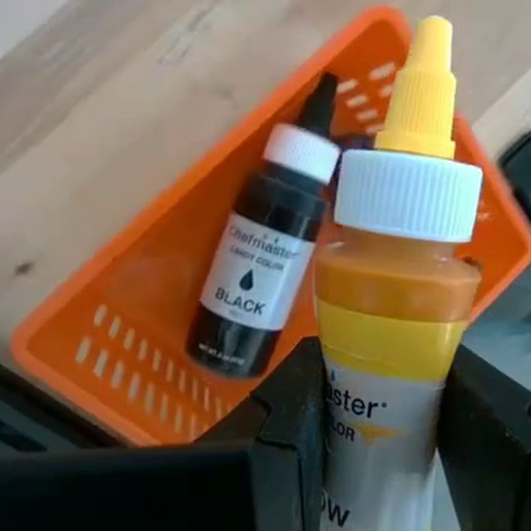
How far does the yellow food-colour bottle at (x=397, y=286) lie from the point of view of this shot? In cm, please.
It's about 8.1 centimetres away.

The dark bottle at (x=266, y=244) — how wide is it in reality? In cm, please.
3.2 centimetres wide.

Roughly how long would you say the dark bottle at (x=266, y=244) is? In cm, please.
11.6 centimetres end to end.

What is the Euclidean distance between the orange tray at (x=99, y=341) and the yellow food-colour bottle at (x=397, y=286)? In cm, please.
About 12.9 centimetres.

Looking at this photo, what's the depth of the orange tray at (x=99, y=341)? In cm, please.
Roughly 16.7 centimetres.

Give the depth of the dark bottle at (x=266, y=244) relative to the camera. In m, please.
Roughly 0.176 metres from the viewpoint.

